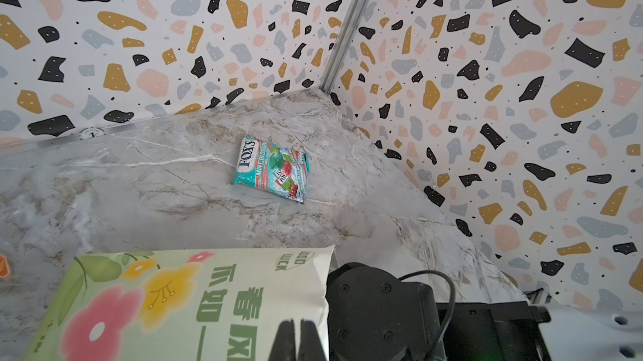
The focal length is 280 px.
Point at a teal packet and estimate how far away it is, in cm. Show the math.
Position in the image: (271, 168)
Edges: (238, 159), (308, 178)
Apparent span = sqrt((308 - 238)**2 + (178 - 159)**2) = 73 px
Physical span ~ 13.9 cm
Depth = focal length * physical span / apparent span = 280 * 13.9 / 73 = 53.3 cm
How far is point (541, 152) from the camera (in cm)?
55.3
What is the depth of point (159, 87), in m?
0.543
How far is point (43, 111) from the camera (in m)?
0.446
